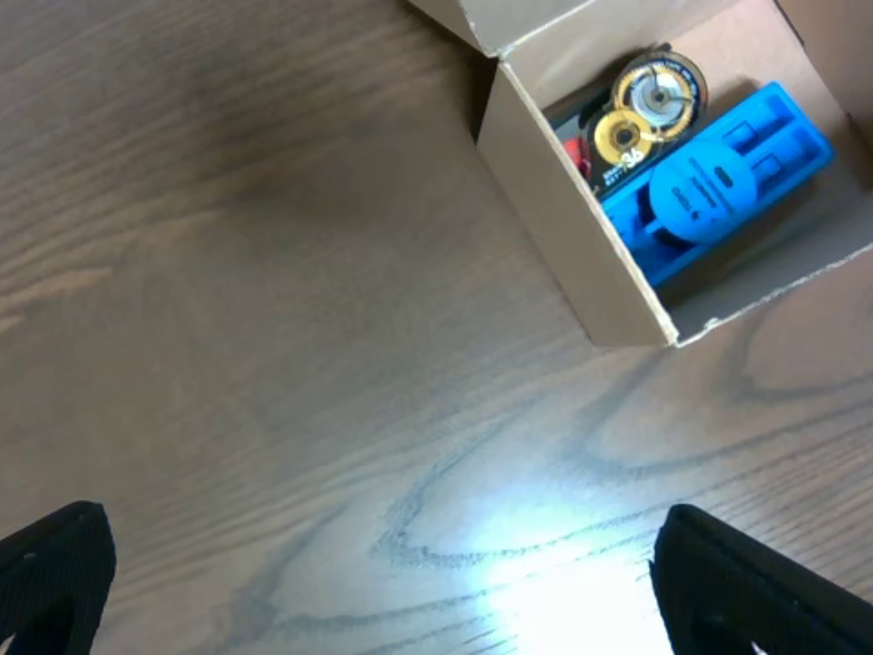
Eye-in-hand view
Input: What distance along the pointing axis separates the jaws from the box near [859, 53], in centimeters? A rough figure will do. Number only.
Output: 26
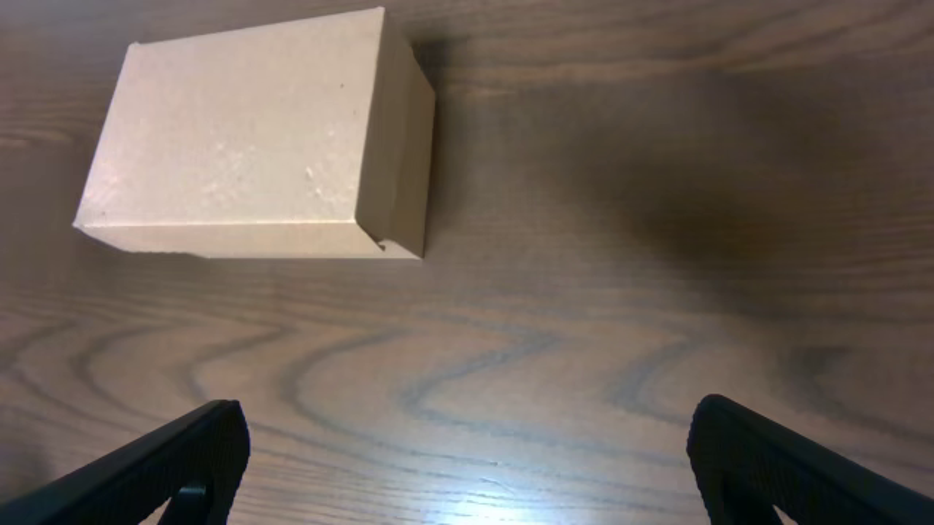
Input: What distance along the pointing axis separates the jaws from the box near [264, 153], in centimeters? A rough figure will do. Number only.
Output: 19
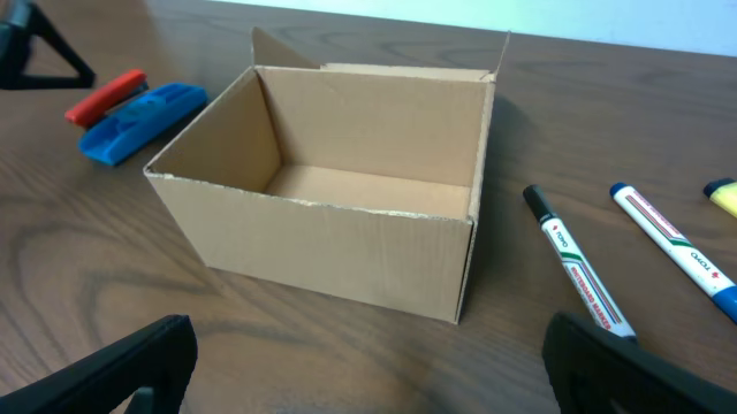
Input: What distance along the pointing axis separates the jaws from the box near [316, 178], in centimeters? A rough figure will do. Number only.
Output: 25
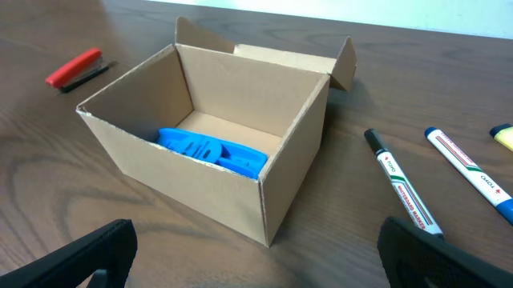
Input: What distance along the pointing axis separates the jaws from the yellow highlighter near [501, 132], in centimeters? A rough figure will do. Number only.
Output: 19
